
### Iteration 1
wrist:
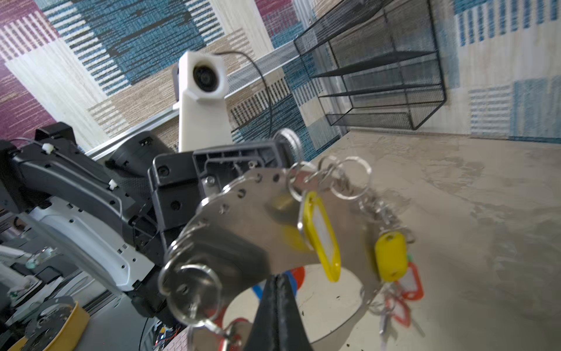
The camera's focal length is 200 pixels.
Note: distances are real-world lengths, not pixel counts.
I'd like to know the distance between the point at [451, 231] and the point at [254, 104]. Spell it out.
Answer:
Sixty-four centimetres.

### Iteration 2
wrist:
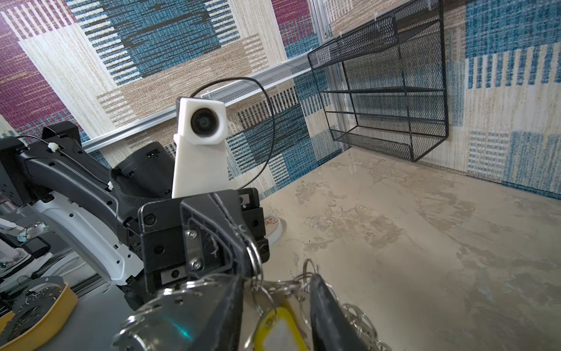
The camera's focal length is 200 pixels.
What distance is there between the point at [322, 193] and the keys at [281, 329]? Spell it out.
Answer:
Fifty-seven centimetres.
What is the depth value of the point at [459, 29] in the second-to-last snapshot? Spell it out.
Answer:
Forty-one centimetres.

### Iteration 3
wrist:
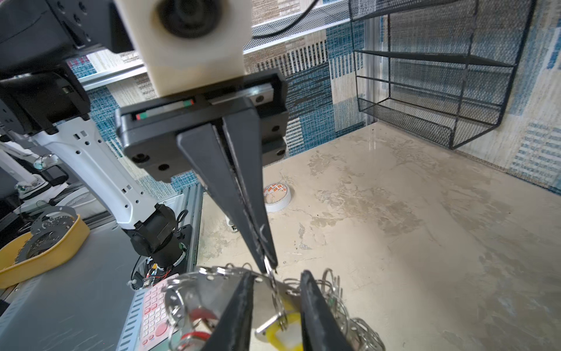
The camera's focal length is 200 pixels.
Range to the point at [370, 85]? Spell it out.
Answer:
Seventy-three centimetres.
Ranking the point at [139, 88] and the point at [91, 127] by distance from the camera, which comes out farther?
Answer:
The point at [139, 88].

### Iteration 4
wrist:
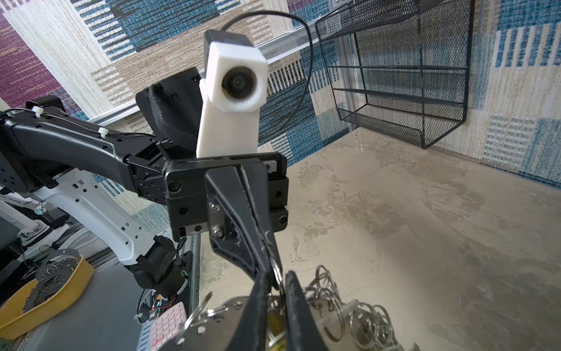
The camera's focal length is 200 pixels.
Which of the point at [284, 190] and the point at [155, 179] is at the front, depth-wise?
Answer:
The point at [284, 190].

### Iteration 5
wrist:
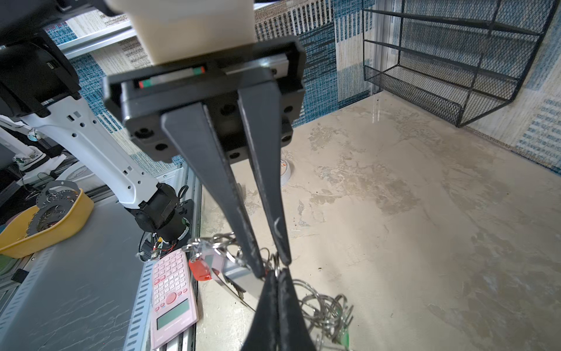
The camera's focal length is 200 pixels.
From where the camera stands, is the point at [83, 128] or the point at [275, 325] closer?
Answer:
The point at [275, 325].
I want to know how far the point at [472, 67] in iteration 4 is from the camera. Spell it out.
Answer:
Forty-two centimetres.
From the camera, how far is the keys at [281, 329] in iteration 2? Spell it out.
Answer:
Nine centimetres.
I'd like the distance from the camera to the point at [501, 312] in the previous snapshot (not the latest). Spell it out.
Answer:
Twenty-six centimetres.
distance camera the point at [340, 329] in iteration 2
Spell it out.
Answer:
Six centimetres.
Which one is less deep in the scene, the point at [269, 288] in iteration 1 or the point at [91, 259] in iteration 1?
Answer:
The point at [269, 288] in iteration 1.
